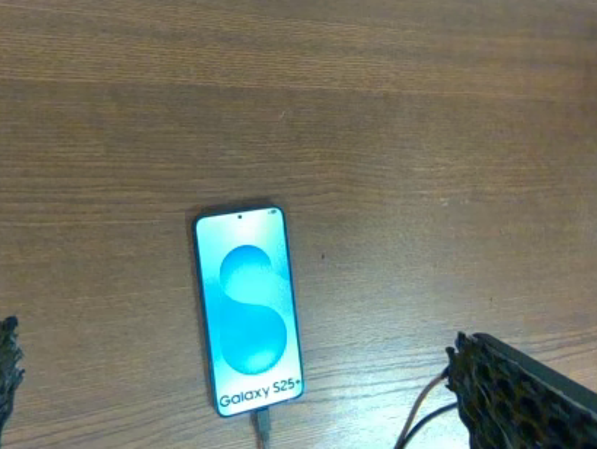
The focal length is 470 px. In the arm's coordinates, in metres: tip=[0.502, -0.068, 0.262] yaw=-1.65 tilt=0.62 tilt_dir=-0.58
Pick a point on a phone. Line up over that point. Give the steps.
Phone: at (240, 238)
Going straight down, the gripper lands at: (123, 258)
Gap right in the image ≈ 0.088 m
Gap up in the image ≈ 0.015 m
Image right, in the arm's axes = (cos(yaw), sin(yaw)) = (cos(-1.65), sin(-1.65)) = (-0.079, -0.997)
Image up, in the arm's axes = (-sin(yaw), cos(yaw)) = (0.997, -0.079)
Move = gap right × image right + gap up × image up = 0.088 × (-0.079, -0.997) + 0.015 × (0.997, -0.079) = (0.008, -0.089) m
Goal = tip + move = (0.502, -0.068) + (0.008, -0.089) = (0.510, -0.157) m
Distance to move = √(0.008² + (-0.089)²) = 0.089 m
Lined up already (within 0.02 m)? 0.089 ≥ 0.02, so no
